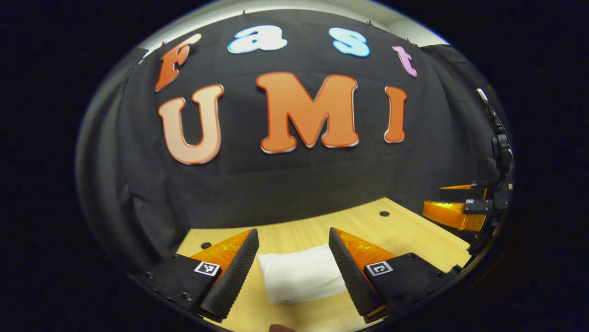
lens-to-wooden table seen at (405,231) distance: 411 mm
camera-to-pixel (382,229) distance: 442 mm
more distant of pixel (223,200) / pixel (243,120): pixel (223,200)
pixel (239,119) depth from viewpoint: 391 mm
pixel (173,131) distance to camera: 325 mm
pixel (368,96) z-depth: 425 mm
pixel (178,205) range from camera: 413 mm
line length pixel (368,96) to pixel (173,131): 668 mm
